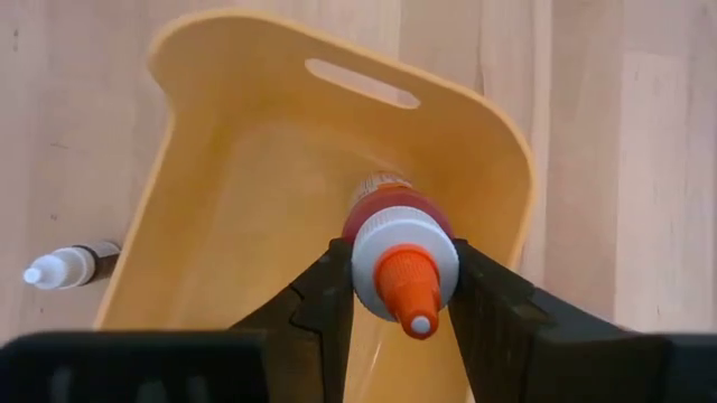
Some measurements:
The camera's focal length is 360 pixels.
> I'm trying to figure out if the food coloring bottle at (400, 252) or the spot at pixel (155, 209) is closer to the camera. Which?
food coloring bottle at (400, 252)
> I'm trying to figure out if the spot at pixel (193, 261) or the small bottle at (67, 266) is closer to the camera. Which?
small bottle at (67, 266)
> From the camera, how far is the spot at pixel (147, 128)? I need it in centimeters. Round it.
19
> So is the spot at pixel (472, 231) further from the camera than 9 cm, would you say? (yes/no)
Yes.
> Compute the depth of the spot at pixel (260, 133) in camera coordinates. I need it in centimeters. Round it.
19
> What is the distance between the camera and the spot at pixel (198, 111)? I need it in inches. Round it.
6
